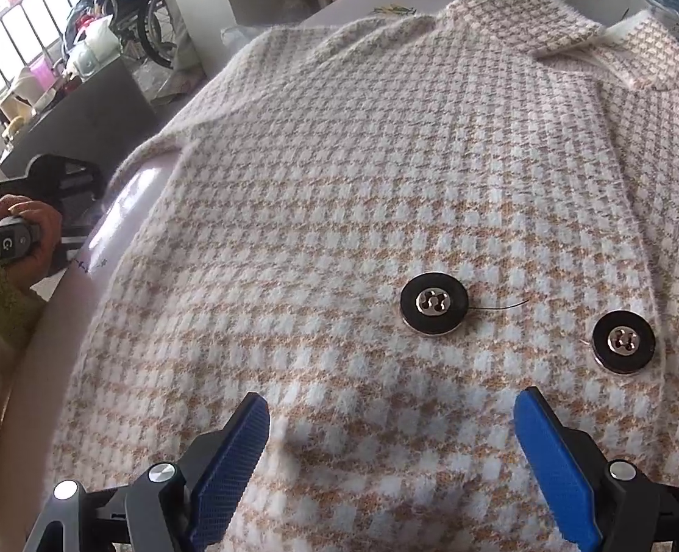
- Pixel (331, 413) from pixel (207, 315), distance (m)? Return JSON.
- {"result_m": 0.073}
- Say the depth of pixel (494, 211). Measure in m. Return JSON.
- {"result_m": 0.157}
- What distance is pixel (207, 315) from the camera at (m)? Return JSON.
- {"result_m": 0.156}
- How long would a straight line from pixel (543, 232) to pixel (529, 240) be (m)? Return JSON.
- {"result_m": 0.008}
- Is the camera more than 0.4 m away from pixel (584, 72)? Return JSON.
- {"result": false}
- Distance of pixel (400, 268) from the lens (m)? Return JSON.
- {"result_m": 0.153}
